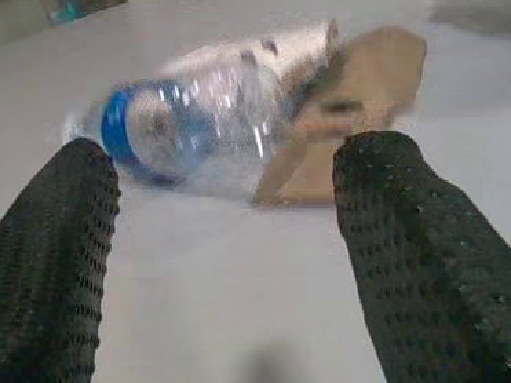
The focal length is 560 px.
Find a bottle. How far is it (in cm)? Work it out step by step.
Position in the image: (210, 121)
Opposite edges: (166, 77), (191, 178)
Size in the image = sqrt((191 - 166)^2 + (178 - 77)^2) = 104 px
Physical size: about 5.4 cm
Depth = focal length * physical size / size in the image = 560 * 5.4 / 104 = 29.1 cm
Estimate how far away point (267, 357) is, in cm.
16.6
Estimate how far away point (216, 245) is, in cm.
22.3
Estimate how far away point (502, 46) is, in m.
0.292
